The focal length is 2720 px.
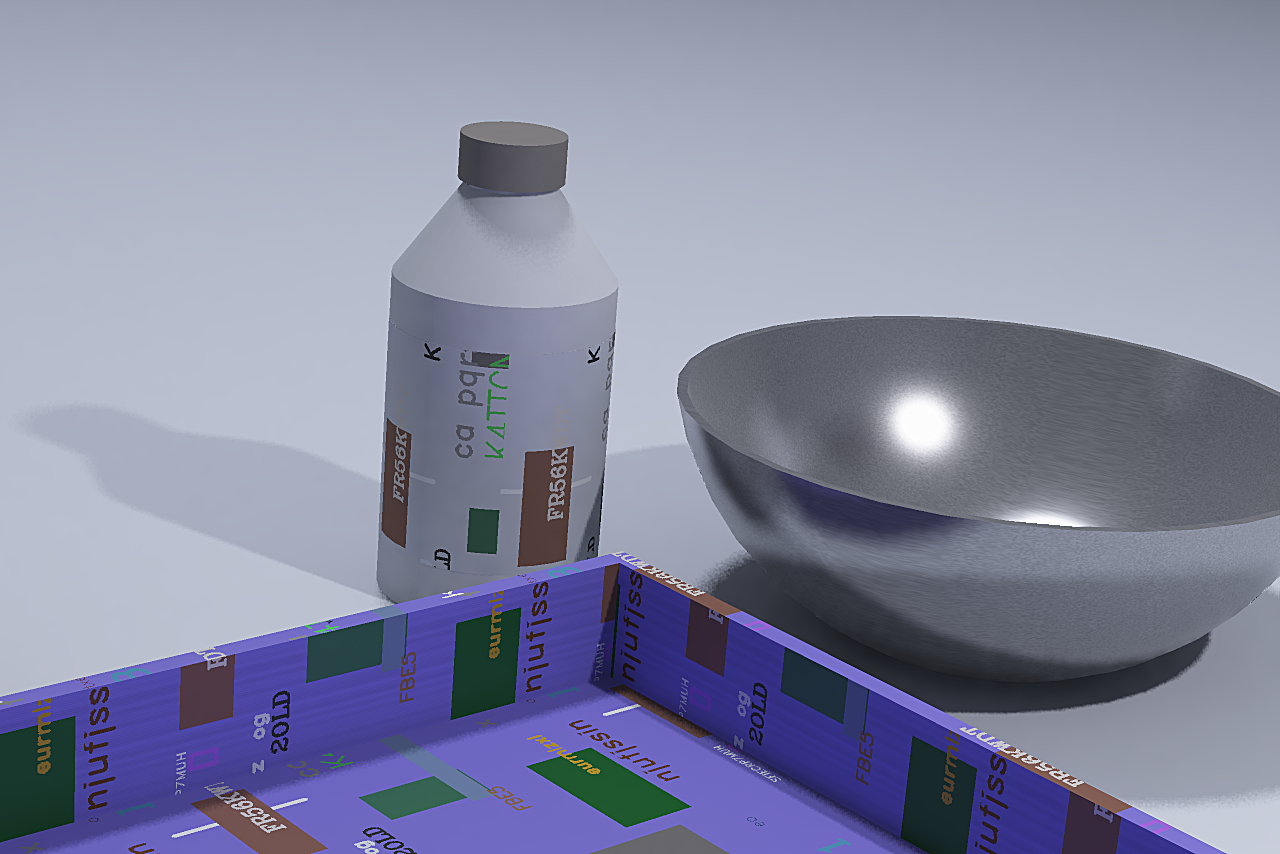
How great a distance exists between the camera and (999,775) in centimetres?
62.3

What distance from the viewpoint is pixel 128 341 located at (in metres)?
0.988

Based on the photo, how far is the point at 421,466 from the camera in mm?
755

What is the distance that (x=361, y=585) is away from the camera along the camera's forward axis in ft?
2.571

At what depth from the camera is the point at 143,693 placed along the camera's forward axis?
62.8 cm

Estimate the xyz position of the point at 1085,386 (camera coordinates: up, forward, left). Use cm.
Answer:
(1.3, 85.3, -14.0)

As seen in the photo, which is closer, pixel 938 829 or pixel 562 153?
pixel 938 829

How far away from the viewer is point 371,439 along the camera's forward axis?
2.971 feet

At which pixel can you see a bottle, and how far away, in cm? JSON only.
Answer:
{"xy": [496, 376], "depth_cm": 74.0}

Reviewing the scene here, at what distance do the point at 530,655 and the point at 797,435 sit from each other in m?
0.160

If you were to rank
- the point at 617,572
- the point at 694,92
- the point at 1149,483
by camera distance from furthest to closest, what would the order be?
the point at 694,92, the point at 1149,483, the point at 617,572

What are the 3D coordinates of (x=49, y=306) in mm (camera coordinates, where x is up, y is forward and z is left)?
(45, 1021, 222)

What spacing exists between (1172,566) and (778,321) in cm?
39.9

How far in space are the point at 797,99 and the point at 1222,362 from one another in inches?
18.87

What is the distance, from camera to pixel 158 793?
64.0 cm

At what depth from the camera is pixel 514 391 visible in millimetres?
742

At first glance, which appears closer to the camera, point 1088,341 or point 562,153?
point 562,153

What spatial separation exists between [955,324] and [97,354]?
31.4 cm
